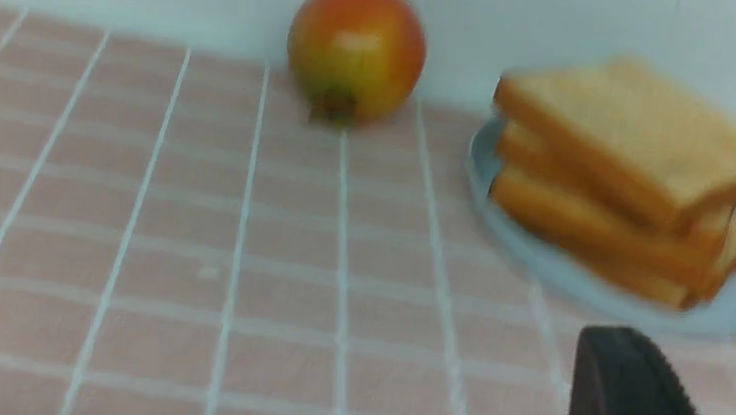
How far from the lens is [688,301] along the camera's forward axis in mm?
443

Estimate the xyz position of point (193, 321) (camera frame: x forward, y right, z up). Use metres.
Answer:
(0.360, -0.068, -0.045)

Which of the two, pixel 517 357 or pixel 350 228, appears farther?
pixel 350 228

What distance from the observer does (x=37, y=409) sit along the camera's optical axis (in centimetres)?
30.5

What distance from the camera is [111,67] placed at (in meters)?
0.506

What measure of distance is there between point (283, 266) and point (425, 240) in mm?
82

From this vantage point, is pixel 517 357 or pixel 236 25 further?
pixel 236 25

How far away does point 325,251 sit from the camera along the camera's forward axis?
420mm

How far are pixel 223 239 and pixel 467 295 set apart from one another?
11.4 centimetres

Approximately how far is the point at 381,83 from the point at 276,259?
13.2cm

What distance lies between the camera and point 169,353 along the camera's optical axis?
34.2 centimetres

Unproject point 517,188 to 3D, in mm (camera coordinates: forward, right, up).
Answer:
(446, 73, 9)

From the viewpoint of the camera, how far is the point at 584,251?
455mm

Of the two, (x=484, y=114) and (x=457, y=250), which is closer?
(x=457, y=250)

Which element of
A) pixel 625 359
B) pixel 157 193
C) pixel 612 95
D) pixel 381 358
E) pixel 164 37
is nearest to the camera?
pixel 625 359

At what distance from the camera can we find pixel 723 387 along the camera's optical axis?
1.385 ft

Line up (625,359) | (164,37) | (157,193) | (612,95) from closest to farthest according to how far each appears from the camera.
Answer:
1. (625,359)
2. (157,193)
3. (612,95)
4. (164,37)

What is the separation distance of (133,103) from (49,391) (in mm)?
207

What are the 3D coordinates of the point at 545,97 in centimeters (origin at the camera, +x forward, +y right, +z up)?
(45.1, 8.8, 5.4)

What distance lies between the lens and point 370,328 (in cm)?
38.6

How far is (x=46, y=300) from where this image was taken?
347 mm

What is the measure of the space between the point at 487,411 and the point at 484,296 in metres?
0.073

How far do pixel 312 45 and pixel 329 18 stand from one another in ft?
0.054
